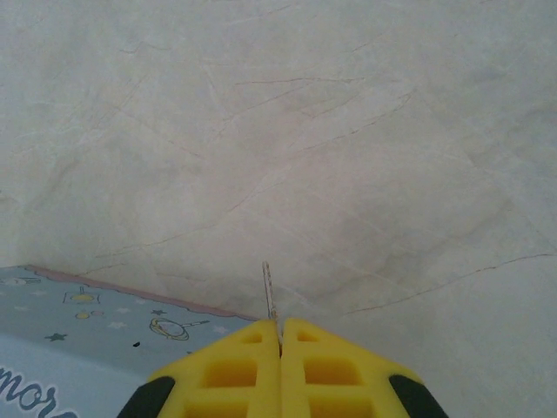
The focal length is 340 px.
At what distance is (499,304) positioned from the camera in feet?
0.440

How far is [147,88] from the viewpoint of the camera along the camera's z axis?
0.599ft

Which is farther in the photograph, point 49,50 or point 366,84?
point 49,50

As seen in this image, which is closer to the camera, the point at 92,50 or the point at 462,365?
the point at 462,365

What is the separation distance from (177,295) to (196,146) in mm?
76

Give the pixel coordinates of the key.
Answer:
[268,292]

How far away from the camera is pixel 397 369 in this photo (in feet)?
0.215

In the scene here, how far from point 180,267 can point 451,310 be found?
125 mm

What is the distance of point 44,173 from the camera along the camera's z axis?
199 millimetres

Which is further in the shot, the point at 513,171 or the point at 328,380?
the point at 513,171

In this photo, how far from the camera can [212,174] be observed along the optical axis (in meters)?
0.170

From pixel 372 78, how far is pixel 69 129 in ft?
0.553

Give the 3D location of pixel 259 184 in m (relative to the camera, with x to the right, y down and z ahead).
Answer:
(-0.007, -0.012, 0.163)

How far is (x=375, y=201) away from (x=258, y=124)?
6.5cm

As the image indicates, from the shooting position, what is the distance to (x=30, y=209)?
201 millimetres

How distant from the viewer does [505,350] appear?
0.436 ft

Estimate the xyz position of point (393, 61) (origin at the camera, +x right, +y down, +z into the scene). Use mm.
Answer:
(52, -65, 149)

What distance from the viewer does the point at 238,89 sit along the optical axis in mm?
168
